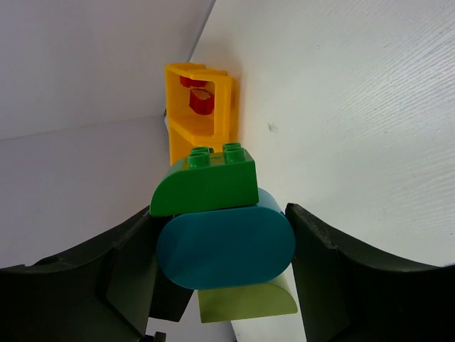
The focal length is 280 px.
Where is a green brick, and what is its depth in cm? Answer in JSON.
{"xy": [206, 181], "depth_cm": 11.7}
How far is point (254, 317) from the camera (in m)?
0.131
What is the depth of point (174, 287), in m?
0.203
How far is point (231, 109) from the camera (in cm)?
52.9
